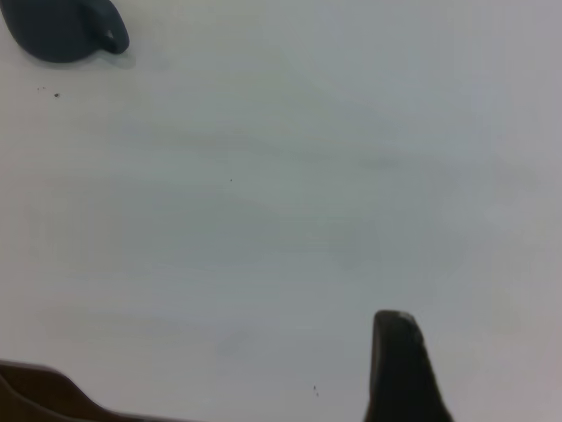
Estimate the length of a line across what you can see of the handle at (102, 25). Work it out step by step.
Real span ≈ 2.8 cm
Edges: (92, 30), (121, 18)
Span in the image = sqrt((121 - 92)^2 + (30 - 18)^2) = 31 px
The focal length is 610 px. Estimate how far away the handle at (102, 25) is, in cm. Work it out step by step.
Distance from the camera = focal length * real span / span in the image = 610 * 2.8 / 31 = 55.1 cm
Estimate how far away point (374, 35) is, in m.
0.609
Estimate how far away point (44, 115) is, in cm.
55.7
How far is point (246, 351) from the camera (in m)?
0.455
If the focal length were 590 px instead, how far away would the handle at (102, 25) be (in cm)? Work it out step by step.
Distance from the camera = focal length * real span / span in the image = 590 * 2.8 / 31 = 53.3 cm
